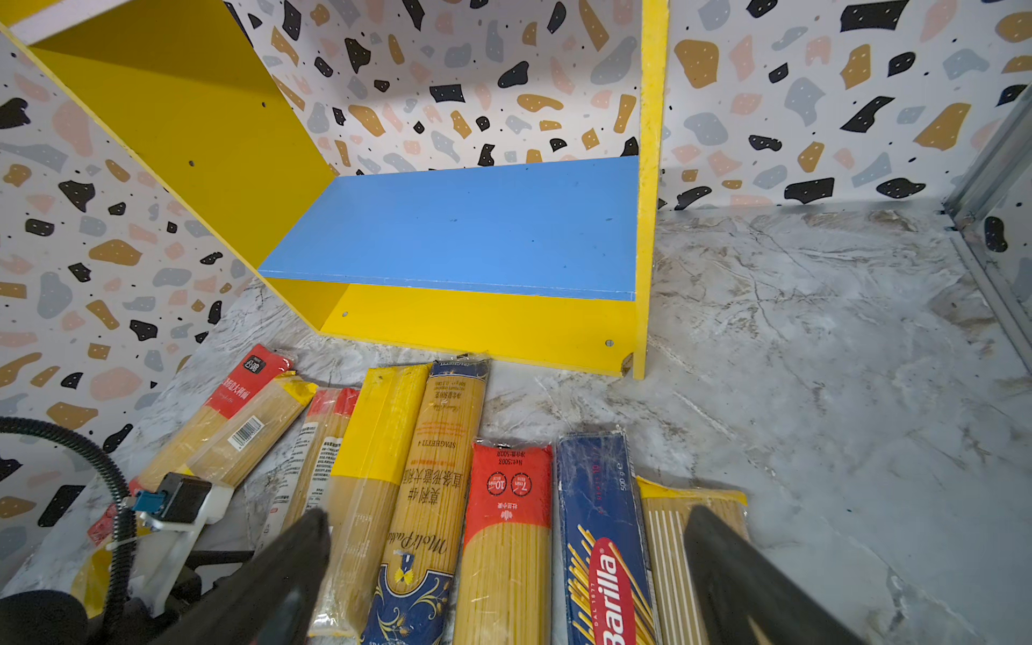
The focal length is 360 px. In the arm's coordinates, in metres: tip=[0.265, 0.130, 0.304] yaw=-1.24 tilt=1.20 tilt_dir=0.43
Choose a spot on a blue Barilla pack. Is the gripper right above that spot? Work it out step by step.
Blue Barilla pack: at (610, 614)
Spot straight below the gripper: (588, 609)
Offset right in the picture ~ 0.016 m
Offset up in the picture ~ -0.003 m
Picture right, in the arm's axes = (cos(yaw), sin(yaw)) = (cos(-1.24), sin(-1.24)) = (0.325, -0.946)
Picture up, in the arm's axes = (-sin(yaw), cos(yaw)) = (0.946, 0.325)
Move = offset right * picture right + offset up * picture up = 0.016 * (0.325, -0.946) + (-0.003) * (0.946, 0.325) = (0.002, -0.016) m
Goal = tip + move = (0.265, 0.130) + (0.002, -0.016) = (0.267, 0.114) m
Distance to move = sqrt(0.002**2 + (-0.016)**2) = 0.016 m
Lined up (within 0.02 m)? 0.016 < 0.02, so yes
